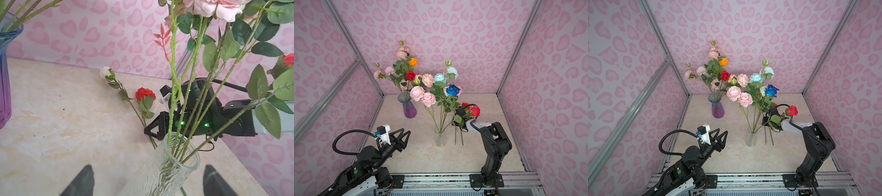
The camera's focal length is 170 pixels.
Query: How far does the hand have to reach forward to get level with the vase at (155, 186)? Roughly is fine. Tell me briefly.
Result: Roughly 0.11 meters ahead of the tips.
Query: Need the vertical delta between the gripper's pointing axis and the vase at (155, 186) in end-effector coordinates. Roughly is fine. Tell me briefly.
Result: Target offset 0.19 meters down.
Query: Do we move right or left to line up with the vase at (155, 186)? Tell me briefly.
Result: Right for the vase at (155, 186).
